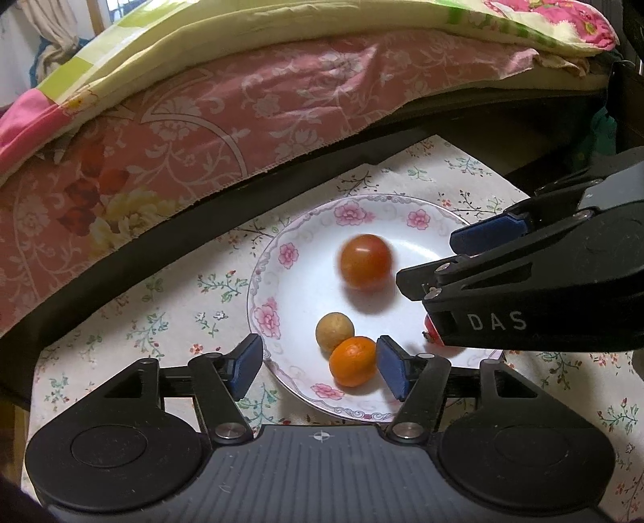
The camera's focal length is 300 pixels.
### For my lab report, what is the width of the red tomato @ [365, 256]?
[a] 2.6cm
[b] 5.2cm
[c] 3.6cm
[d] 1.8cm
[c] 3.6cm

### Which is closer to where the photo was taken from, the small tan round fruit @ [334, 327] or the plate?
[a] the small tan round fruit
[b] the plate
[a] the small tan round fruit

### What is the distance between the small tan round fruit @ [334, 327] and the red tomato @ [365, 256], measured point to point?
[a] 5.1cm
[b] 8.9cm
[a] 5.1cm

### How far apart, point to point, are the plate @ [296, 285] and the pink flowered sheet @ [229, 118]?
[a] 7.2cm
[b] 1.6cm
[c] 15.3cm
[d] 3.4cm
[c] 15.3cm

